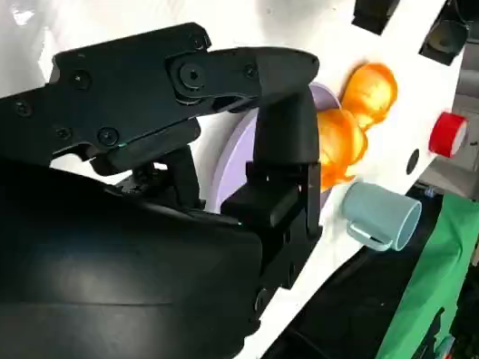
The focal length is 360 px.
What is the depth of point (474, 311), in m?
2.044
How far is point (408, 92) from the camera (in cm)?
57.6
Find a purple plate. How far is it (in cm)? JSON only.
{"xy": [223, 170], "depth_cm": 28.0}
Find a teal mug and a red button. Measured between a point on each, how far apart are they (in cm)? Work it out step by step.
Teal mug: pixel (380, 216), depth ≈ 49.1 cm
Red button: pixel (447, 133), depth ≈ 73.5 cm
Gap across the image ≈ 25.6 cm
Depth gap = 73.5 − 49.1 = 24.4 cm
Distance = √(gap across the image² + depth gap²) = √(25.6² + 24.4²) = 35.4 cm
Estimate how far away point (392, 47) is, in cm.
47.8
